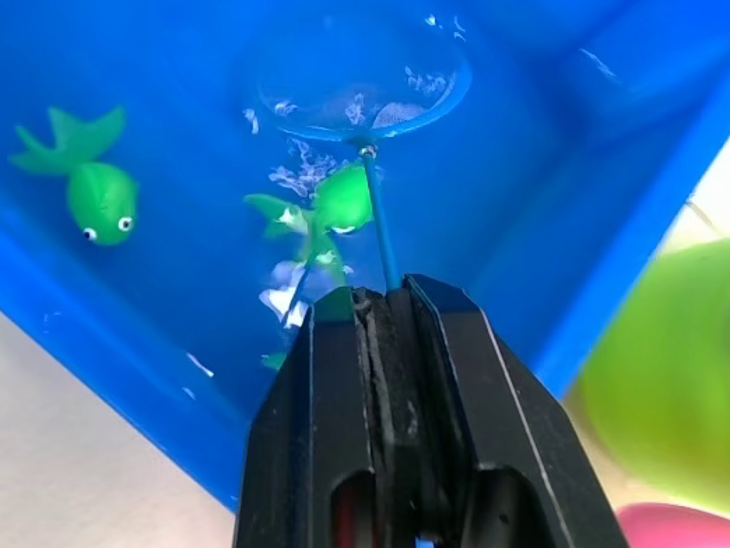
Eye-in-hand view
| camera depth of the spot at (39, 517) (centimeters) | 14.8 |
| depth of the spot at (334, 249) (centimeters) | 17.7 |
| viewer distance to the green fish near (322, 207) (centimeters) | 17.2 |
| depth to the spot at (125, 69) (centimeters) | 16.5 |
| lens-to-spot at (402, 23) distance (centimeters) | 19.3 |
